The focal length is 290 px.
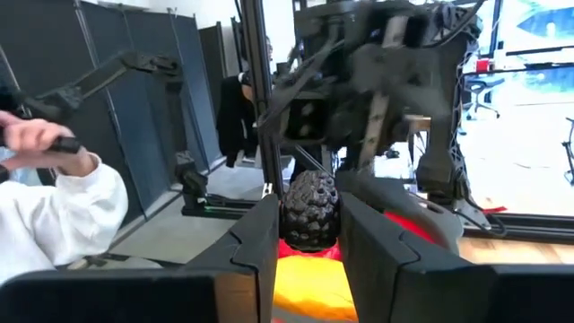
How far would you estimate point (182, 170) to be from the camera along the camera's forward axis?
2.420ft

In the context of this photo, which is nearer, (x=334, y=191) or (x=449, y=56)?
(x=334, y=191)

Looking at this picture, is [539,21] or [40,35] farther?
[539,21]

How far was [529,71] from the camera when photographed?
11.991 ft

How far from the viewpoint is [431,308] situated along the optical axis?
0.169 ft

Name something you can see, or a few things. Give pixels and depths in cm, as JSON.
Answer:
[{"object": "dark bumpy fruit", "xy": [311, 225], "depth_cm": 9.5}]

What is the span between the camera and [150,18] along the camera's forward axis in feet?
8.786

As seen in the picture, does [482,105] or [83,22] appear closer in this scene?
[83,22]

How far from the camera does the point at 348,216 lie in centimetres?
9.1

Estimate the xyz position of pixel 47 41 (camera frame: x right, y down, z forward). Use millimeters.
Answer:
(-1535, -765, 1868)

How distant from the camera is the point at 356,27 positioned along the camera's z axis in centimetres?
21.6

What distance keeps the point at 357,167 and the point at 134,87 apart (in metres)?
2.759

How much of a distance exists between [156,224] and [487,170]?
309.3cm

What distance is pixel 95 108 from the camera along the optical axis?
220.0 centimetres

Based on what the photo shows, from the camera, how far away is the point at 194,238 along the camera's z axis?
2260 mm

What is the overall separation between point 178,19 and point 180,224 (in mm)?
2123

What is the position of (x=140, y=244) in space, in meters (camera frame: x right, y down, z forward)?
(-1.127, 0.657, 2.259)

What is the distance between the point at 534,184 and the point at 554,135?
139.0cm
